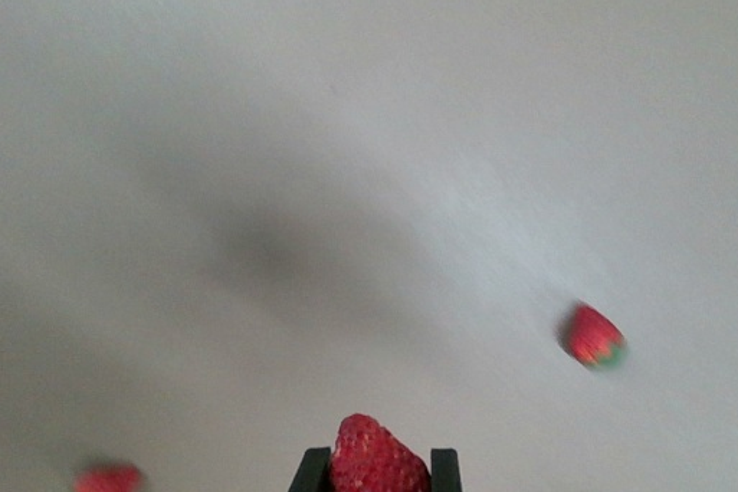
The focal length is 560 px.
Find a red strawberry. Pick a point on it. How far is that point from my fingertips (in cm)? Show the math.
Where the fingertips would meet: at (381, 478), depth ~ 16.4 cm
Red strawberry: at (591, 338), depth ~ 33.1 cm
Forward = object depth - fingertip depth = 33.1 - 16.4 = 16.7 cm
Right of the fingertips ~ 11.4 cm
Down from the fingertips ~ -2.2 cm
Straight-line distance = sqrt(forward**2 + right**2 + down**2) = sqrt(16.7**2 + 11.4**2 + (-2.2)**2) = 20.3 cm
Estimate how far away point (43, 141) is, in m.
0.325
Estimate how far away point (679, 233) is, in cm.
33.7
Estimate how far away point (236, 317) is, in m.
0.341
